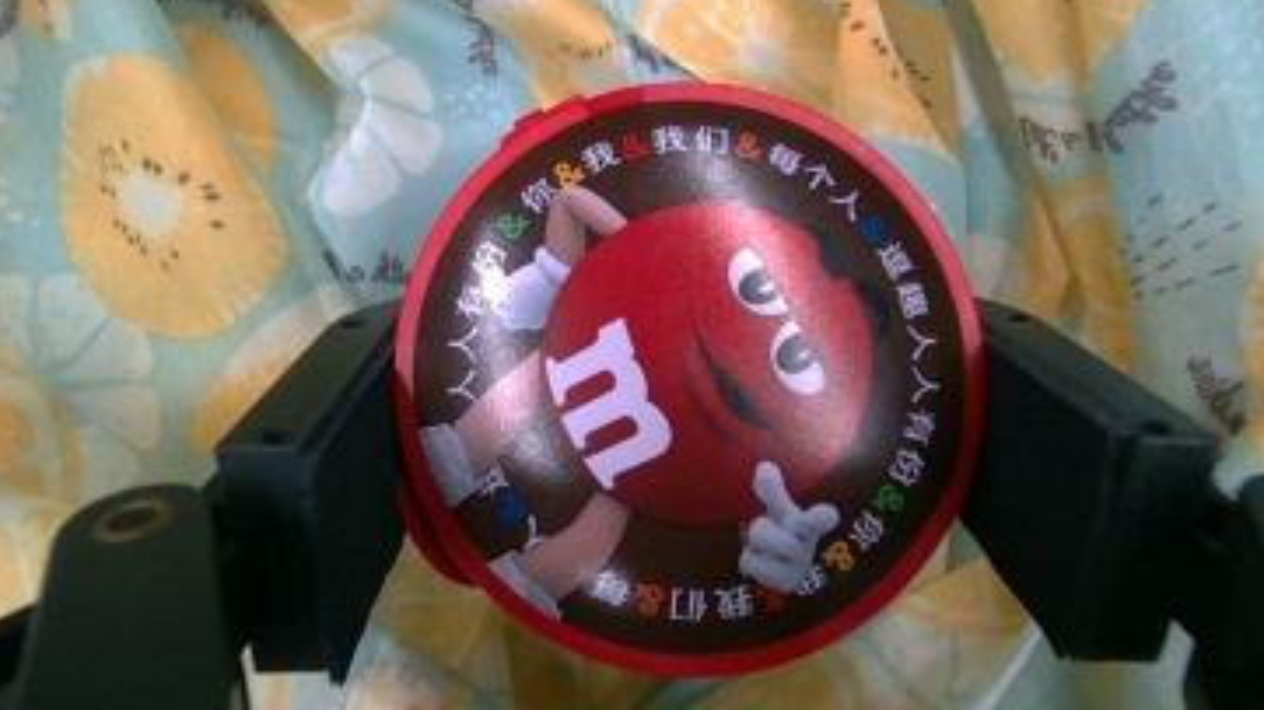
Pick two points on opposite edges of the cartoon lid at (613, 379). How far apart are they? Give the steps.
Real size ≈ 6.2 cm
Edge pixels: (400, 379), (978, 379)
Apparent size = 978 - 400 = 578 px
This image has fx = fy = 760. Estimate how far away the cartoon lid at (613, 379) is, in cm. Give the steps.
Distance from the camera = focal length * real size / apparent size = 760 * 6.2 / 578 = 8.2 cm
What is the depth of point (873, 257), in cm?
8.1
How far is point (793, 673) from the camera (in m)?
0.119
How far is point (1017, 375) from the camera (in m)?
0.080
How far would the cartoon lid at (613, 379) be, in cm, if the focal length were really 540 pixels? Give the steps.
Distance from the camera = focal length * real size / apparent size = 540 * 6.2 / 578 = 5.8 cm
